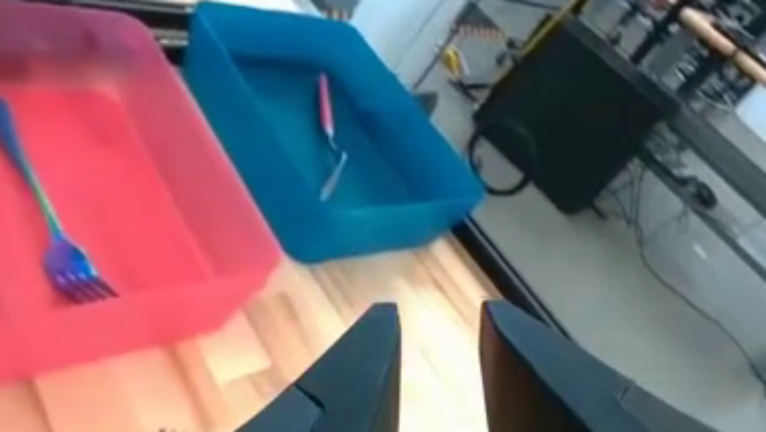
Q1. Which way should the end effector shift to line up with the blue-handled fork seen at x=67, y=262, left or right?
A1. left

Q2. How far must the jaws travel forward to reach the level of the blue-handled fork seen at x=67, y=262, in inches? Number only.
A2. 10.2

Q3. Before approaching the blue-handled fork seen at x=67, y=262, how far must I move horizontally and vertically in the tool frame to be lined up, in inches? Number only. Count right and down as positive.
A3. [-7.9, 4.3]

